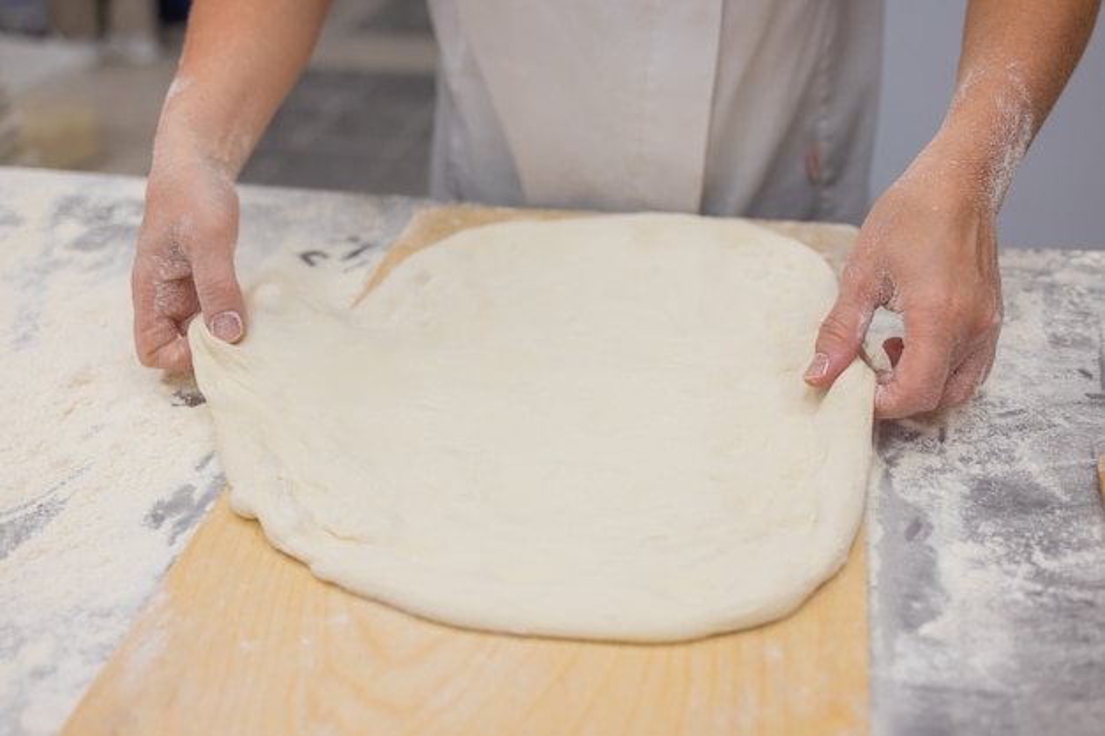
Input: Which is farther from the spot the photo was taken from, the point at (793, 572) or the point at (85, 415)?
Output: point at (85, 415)
Input: Compute the norm of the vector from the point at (468, 500) to the pizza dough near (555, 431). In centimetres, please. Just the number.
Output: 8.1
Input: Say the depth of the pizza dough near (555, 431). In centimetres, please. Just the number.
Output: 100.2
Input: Estimate how far the point at (85, 415) lies from the point at (401, 579) in the physical scene. In centimetres, please. Just the number.
Output: 29.2
Input: How far into the scene is the point at (401, 579), counting from the camera, in centimetres? Just the number.
Output: 90.0
